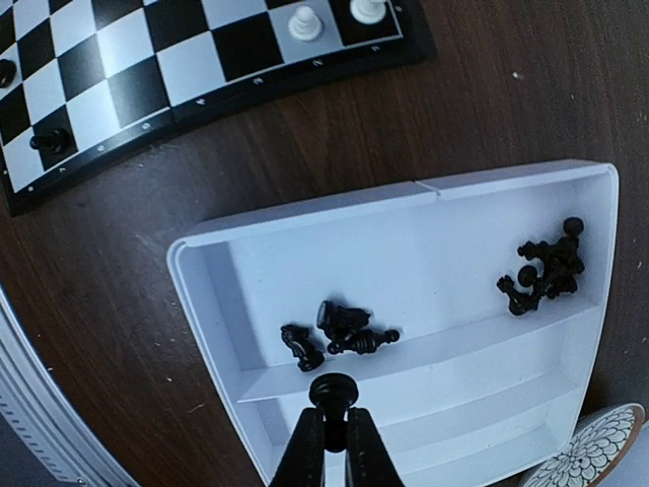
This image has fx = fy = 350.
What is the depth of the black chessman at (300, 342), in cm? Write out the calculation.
True size ≈ 3.2 cm
Edge pixels: (289, 324), (315, 368)
Size in pixels = √((315 − 289)² + (368 − 324)²) = 51 px
Depth = focal length × true size / size in pixels = 350 × 3.2 / 51 = 22.0 cm
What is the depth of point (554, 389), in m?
0.23
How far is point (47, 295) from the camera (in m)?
0.19
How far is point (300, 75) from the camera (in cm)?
16.0
